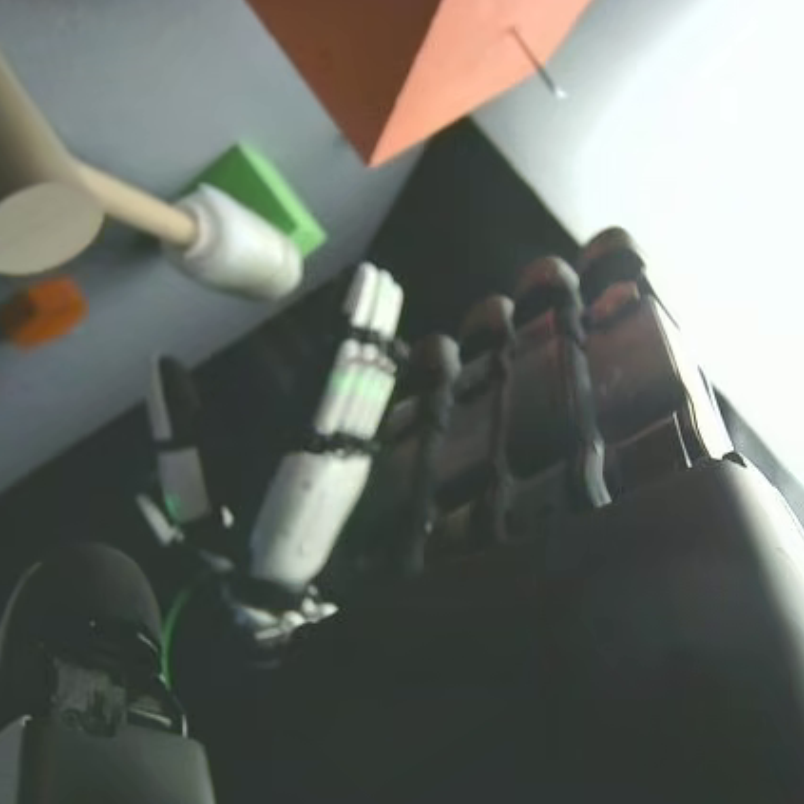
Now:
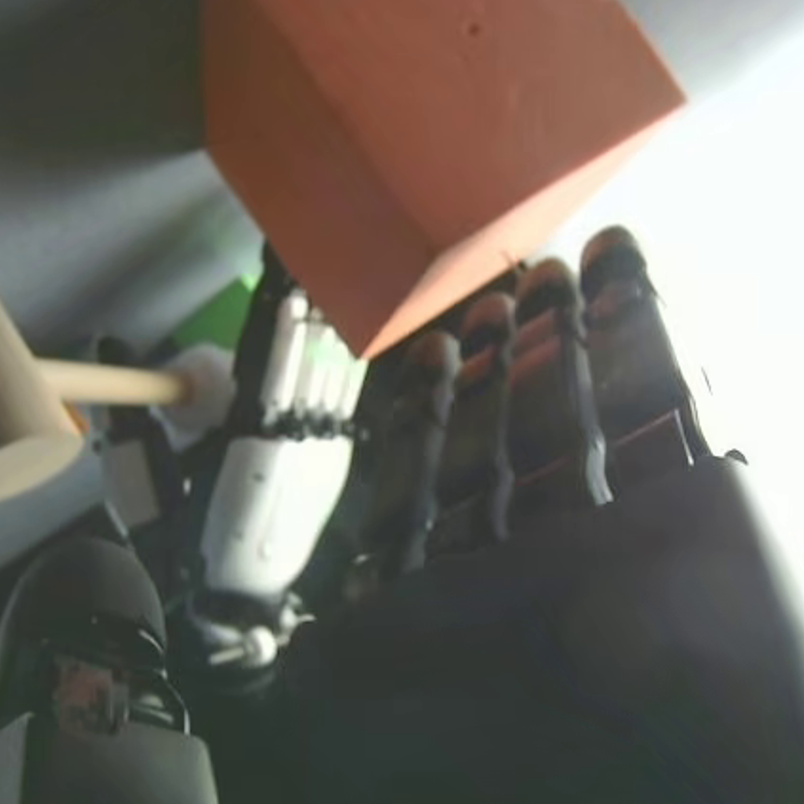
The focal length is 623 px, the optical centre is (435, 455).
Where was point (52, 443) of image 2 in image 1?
[67, 207]
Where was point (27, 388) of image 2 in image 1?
[39, 142]
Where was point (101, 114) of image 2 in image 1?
out of view
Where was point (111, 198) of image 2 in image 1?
out of view
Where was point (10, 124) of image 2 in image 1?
out of view
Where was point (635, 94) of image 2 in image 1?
out of view
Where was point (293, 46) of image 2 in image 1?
out of view
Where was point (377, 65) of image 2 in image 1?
out of view
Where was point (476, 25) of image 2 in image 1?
out of view
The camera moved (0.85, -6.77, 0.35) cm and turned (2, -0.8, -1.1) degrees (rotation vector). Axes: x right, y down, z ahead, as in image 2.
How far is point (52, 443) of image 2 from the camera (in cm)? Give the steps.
Same point in image 1: (67, 207)
Lens distortion: small
With the camera's turn undone = (67, 207) rotated by (-2, 0.8, 1.1) degrees = (88, 227)
Disparity in y = 227 - 443 = -216 px
Pixels from centre = 227 - 455 = -228 px
Depth = (focal length * move down - pixels from centre * move ahead) / disparity = (623 * (-6.77) - (-228) * 0.35) / (-216) = (-4217.71 - (-79.8)) / (-216) = -4137.91 / (-216) = 19.2 cm
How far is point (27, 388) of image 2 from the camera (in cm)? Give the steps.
Same point in image 1: (39, 142)
Lens distortion: small
With the camera's turn undone = (39, 142) rotated by (-2, 0.8, 1.1) degrees = (63, 164)
Disparity in y = 164 - 388 = -224 px
Pixels from centre = 164 - 455 = -291 px
Depth = (focal length * move down - pixels from centre * move ahead) / disparity = (623 * (-6.77) - (-291) * 0.35) / (-224) = (-4217.71 - (-101.85)) / (-224) = -4115.86 / (-224) = 18.4 cm
